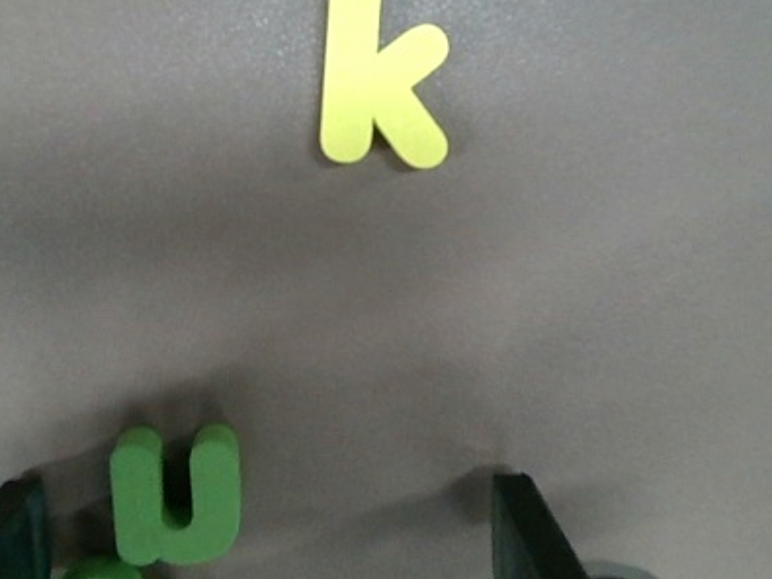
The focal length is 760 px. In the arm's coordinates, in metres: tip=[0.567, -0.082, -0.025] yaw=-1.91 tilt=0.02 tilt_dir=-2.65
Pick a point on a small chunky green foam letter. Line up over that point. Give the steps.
Small chunky green foam letter: at (153, 529)
Spot straight below the gripper: (270, 490)
Error right in the image ~ -0.020 m
Error up in the image ~ 0.005 m (as if seen from straight overhead; perspective puts the point's pixel below the landing spot)
Image right, in the arm's axes = (cos(yaw), sin(yaw)) = (cos(-1.91), sin(-1.91)) = (-0.333, -0.943)
Image up, in the arm's axes = (-sin(yaw), cos(yaw)) = (0.943, -0.333)
Move = error right * image right + error up * image up = -0.020 * (-0.333, -0.943) + 0.005 * (0.943, -0.333) = (0.011, 0.017) m
Target = tip + move = (0.567, -0.082) + (0.011, 0.017) = (0.578, -0.065) m
Length of the move = sqrt(0.011**2 + 0.017**2) = 0.02025 m
Lined up before moving (within 0.02 m)? 0.02025 >= 0.02, so no
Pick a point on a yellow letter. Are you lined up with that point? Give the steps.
Yellow letter: at (370, 83)
Spot straight below the gripper: (270, 490)
Error right in the image ~ 0.020 m
Error up in the image ~ 0.085 m
Image right, in the arm's axes = (cos(yaw), sin(yaw)) = (cos(-1.91), sin(-1.91)) = (-0.333, -0.943)
Image up, in the arm's axes = (-sin(yaw), cos(yaw)) = (0.943, -0.333)
Move = error right * image right + error up * image up = 0.020 * (-0.333, -0.943) + 0.085 * (0.943, -0.333) = (0.073, -0.047) m
Target = tip + move = (0.567, -0.082) + (0.073, -0.047) = (0.640, -0.129) m
Length of the move = sqrt(0.073**2 + (-0.047)**2) = 0.087 m
Lined up (within 0.02 m)? 0.087 >= 0.02, so no
